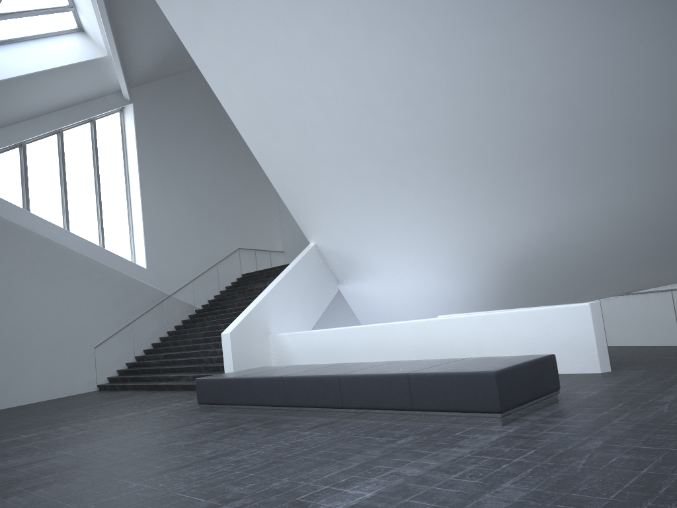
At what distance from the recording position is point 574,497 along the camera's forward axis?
376 cm

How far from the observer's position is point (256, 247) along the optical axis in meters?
25.7

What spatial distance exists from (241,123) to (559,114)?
8085mm

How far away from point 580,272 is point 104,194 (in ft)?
49.1

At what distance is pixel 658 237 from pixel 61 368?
15.3m

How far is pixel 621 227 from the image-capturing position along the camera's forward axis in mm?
10972

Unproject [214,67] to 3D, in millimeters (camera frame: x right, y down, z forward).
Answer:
(-2841, -4266, 13439)

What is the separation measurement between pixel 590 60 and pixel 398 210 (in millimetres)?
6534

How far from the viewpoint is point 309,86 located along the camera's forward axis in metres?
12.3

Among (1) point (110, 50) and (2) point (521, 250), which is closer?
(2) point (521, 250)

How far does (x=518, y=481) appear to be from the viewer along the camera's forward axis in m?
4.23

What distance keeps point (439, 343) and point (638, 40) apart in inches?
235

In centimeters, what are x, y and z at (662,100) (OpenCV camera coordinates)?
(467, -220, 844)

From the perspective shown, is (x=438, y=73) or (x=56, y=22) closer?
(x=438, y=73)

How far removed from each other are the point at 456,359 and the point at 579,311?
2629 millimetres

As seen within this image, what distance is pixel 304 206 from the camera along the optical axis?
16.8 meters

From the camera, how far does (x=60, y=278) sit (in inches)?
669

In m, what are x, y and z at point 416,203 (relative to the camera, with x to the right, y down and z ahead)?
(1.84, -1.19, 13.76)

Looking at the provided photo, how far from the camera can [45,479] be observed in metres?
6.11

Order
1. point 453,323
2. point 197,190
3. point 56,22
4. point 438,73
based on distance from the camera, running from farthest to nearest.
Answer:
point 197,190 → point 56,22 → point 453,323 → point 438,73

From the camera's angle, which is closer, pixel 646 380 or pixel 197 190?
pixel 646 380

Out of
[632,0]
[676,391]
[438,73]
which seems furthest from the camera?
[438,73]

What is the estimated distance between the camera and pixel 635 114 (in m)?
8.84
